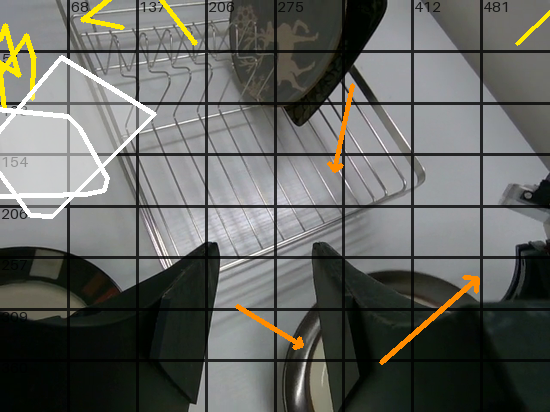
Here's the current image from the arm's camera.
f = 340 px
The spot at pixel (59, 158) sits 38.9 centimeters from the camera.
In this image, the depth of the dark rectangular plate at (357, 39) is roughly 35.5 centimeters.
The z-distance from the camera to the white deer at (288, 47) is 41.6 centimeters.
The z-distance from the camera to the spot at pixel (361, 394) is 7.2 centimeters.
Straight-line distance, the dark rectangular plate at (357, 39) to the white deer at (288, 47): 9.6 centimeters.
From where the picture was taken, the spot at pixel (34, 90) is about 41.4 centimeters away.
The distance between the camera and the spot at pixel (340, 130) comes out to 52.5 centimeters.
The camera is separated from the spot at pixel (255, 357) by 36.2 centimeters.
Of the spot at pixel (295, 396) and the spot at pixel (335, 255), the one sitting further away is the spot at pixel (295, 396).
